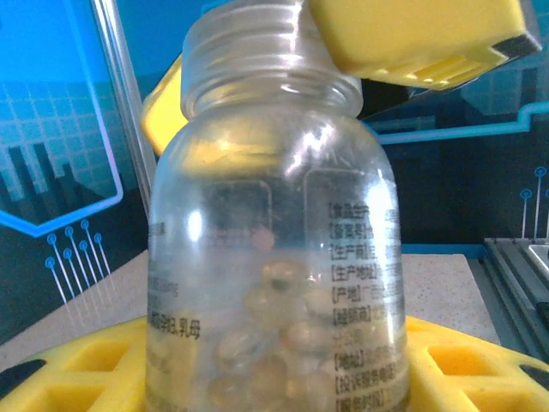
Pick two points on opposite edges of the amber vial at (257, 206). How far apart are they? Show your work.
True size ≈ 4.4 cm
Endpoints: (151, 206), (398, 206)
Size in the image = 398 - 151 = 247 px
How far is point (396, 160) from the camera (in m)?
0.634
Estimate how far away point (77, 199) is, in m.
0.660
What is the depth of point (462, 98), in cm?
56.7
